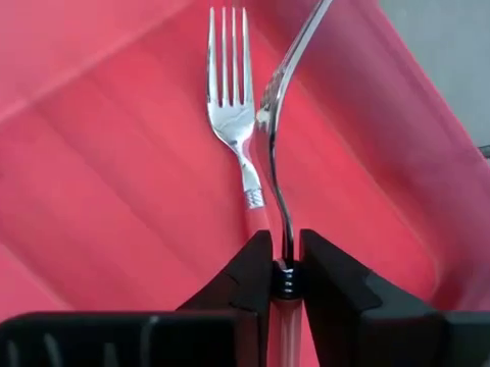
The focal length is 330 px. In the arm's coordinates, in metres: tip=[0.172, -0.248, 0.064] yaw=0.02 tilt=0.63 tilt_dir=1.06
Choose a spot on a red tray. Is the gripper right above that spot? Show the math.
Red tray: pixel (87, 184)
Spot straight below the gripper: (232, 242)
Gap right in the picture ≈ -0.071 m
Gap up in the picture ≈ 0.025 m
Picture right, in the arm's axes = (cos(yaw), sin(yaw)) = (cos(0.02), sin(0.02)) = (1.000, 0.020)
Picture up, in the arm's axes = (-sin(yaw), cos(yaw)) = (-0.020, 1.000)
Move = gap right × picture right + gap up × picture up = -0.071 × (1.000, 0.020) + 0.025 × (-0.020, 1.000) = (-0.071, 0.024) m
Target = tip + move = (0.172, -0.248) + (-0.071, 0.024) = (0.101, -0.224) m
Length of the move = √((-0.071)² + 0.024²) = 0.075 m
Lined up (within 0.02 m)? 0.075 ≥ 0.02, so no
